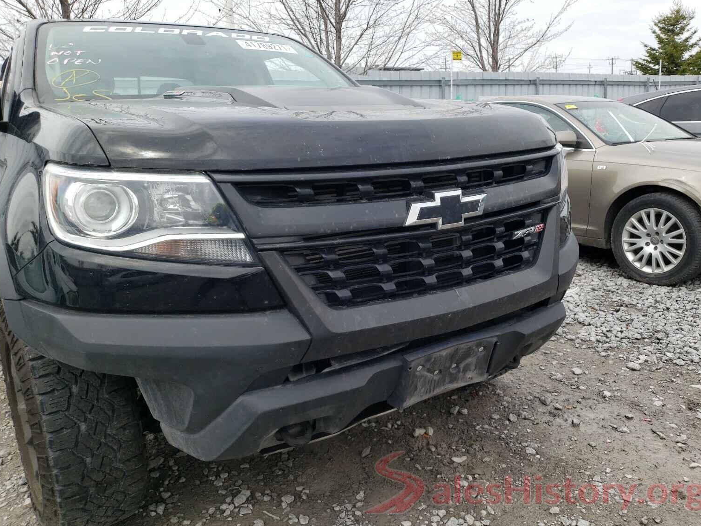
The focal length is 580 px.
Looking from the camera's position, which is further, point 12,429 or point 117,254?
point 12,429

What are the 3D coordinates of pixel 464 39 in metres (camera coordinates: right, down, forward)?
(3.67, -7.17, 18.56)

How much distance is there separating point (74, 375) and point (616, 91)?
20050 millimetres

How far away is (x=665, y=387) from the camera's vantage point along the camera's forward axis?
3008mm

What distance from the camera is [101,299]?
144 centimetres

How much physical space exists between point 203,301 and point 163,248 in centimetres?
17

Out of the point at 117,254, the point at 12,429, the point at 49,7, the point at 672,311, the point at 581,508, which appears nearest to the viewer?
the point at 117,254

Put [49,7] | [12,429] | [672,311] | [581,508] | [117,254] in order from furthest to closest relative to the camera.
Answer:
[49,7]
[672,311]
[12,429]
[581,508]
[117,254]

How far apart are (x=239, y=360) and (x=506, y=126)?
47.4 inches

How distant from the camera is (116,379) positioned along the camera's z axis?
5.75 ft

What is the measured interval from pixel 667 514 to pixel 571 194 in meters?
3.43

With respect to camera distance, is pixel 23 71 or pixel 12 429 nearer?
pixel 23 71

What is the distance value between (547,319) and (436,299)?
58 cm

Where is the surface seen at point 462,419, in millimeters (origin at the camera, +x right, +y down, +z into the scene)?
(521, 728, 2713)

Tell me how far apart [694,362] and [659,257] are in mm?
1503

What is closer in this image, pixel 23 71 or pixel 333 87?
pixel 23 71

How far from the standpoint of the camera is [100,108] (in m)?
1.78

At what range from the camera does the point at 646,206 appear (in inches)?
181

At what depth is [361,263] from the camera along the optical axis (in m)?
1.65

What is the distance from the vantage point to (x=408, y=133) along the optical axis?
172 centimetres

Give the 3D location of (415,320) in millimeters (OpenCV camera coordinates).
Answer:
(189, 166, 1687)

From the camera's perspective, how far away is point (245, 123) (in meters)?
1.58

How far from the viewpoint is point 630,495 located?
7.10 ft
